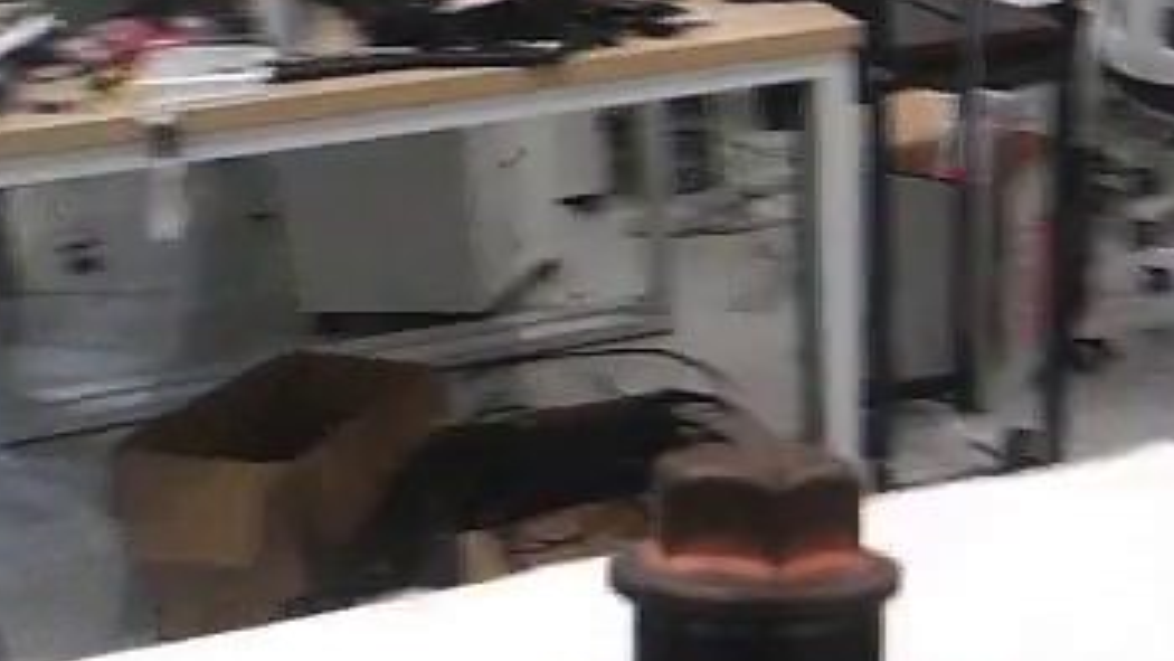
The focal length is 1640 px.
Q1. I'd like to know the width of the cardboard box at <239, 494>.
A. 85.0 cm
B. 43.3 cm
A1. B.

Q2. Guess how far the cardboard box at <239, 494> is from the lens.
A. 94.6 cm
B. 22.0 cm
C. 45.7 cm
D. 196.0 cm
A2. D.

